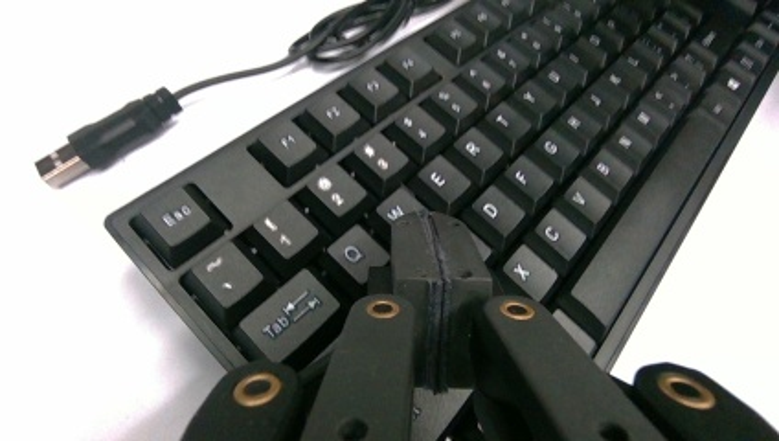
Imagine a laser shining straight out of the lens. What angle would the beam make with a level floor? 60 deg
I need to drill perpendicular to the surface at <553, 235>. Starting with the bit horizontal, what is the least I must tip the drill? 87 deg
